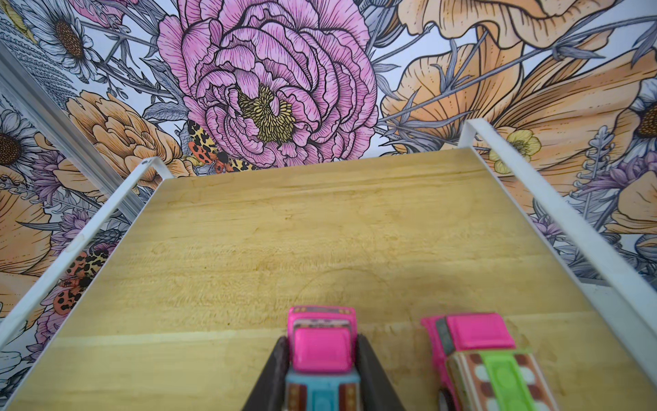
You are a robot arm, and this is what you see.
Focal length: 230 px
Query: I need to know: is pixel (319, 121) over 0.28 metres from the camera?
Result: Yes
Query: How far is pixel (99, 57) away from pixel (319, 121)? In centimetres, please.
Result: Approximately 38.2 centimetres.
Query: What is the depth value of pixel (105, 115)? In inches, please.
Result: It's roughly 18.4 inches from the lens.
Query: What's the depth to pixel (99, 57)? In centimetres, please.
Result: I'd estimate 38.2 centimetres.
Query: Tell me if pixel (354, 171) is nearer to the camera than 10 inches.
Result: Yes
